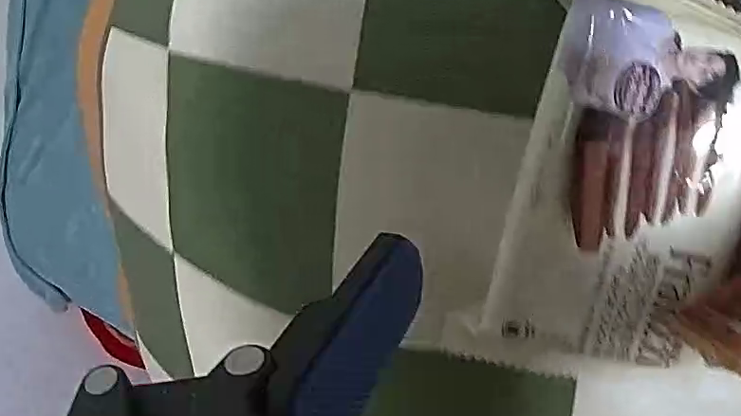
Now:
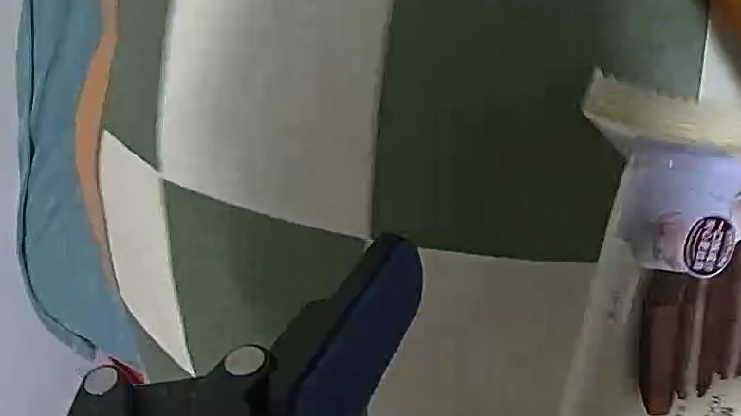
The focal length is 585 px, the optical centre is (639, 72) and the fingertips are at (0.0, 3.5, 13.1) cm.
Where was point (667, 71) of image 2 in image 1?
out of view
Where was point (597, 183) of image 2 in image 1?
[547, 41]
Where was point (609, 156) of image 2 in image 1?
[555, 10]
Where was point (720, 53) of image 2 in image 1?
out of view
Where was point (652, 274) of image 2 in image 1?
[584, 110]
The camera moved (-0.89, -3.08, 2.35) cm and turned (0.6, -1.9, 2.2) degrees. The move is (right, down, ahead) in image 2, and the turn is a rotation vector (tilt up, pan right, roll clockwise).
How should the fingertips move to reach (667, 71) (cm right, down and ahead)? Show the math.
Same point in image 1: out of view, so can't triangulate
Depth by eye ≈ 13.7 cm
Right of the camera = (x − centre x) × depth ÷ focal length = (667 − 639) × 13.7 ÷ 585 = 0.7 cm
Down from the camera = (y − centre y) × depth ÷ focal length = (71 − 72) × 13.7 ÷ 585 = 0.0 cm
Offset = (right, down, depth) − fingertips = (0.7, 0.0, 13.7) − (0.0, 3.5, 13.1) = (0.7, -3.5, 0.6) cm
Between the fingers? no
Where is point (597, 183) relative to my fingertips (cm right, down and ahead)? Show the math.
Same point in image 1: (547, 41)
Lens distortion: small
With the camera's turn undone = (547, 41) rotated by (-0.6, 1.9, -2.2) degrees = (566, 50)
Parallax in y = 50 − 183 = -133 px
Pixels from centre = 50 − 72 = -22 px
Depth = (focal length × move down − pixels from centre × move ahead) ÷ parallax = (585 × (-3.08) − (-22) × 2.35) ÷ (-133) = (-1801.8 − (-51.7)) ÷ (-133) = -1750.1 ÷ (-133) = 13.2 cm
Right of the camera = (x − centre x) × depth ÷ focal length = (597 − 639) × 13.2 ÷ 585 = -0.9 cm
Down from the camera = (y − centre y) × depth ÷ focal length = (183 − 72) × 13.2 ÷ 585 = 2.5 cm
Offset = (right, down, depth) − fingertips = (-0.9, 2.5, 13.2) − (0.0, 3.5, 13.1) = (-0.9, -1.0, 0.1) cm
Between the fingers? yes
